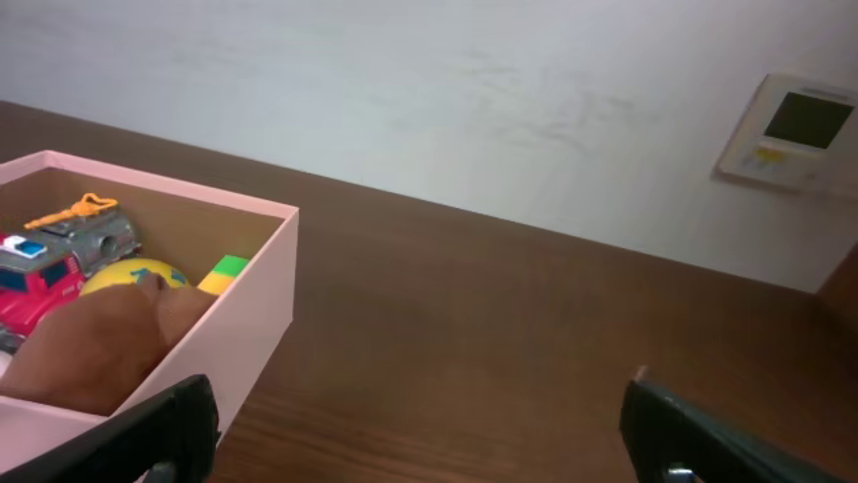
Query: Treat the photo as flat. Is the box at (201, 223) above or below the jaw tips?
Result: Above
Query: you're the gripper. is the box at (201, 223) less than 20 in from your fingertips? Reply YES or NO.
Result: YES
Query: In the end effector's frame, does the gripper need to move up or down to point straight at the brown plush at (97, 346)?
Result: Down
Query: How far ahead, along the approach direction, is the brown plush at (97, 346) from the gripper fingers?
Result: About 3.4 in
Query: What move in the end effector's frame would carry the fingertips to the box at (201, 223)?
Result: 6.6 in left / 2.0 in down / 8.9 in forward
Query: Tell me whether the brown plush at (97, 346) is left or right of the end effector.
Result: Left
